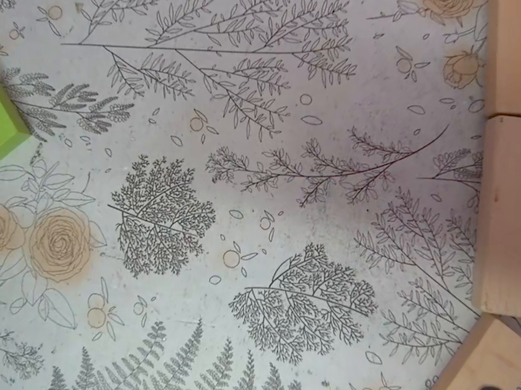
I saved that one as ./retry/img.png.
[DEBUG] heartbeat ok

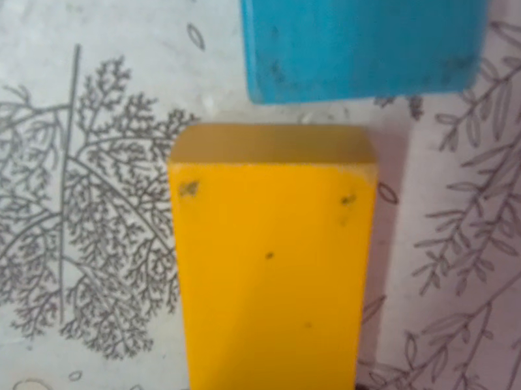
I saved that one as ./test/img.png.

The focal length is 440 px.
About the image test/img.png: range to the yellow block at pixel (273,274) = 7.0 centimetres
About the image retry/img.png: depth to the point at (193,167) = 24.6 centimetres
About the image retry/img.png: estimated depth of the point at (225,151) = 24.4 centimetres
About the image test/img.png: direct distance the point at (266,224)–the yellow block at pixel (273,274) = 0.9 centimetres
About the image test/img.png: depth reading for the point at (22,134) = 7.4 centimetres
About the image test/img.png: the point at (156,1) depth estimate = 6.4 centimetres
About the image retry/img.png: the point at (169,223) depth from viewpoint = 24.6 centimetres
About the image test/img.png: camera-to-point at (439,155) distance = 7.5 centimetres
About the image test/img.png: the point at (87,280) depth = 8.8 centimetres
